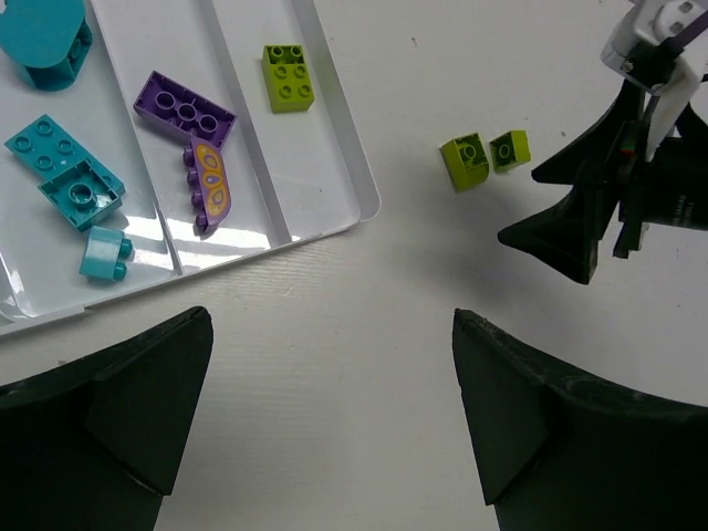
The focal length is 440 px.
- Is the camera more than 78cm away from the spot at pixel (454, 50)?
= nope
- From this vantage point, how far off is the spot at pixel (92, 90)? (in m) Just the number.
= 0.306
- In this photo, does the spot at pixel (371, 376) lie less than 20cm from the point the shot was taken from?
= nope
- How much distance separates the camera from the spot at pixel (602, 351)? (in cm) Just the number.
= 48.2
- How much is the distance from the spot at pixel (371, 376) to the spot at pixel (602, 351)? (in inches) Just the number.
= 11.3
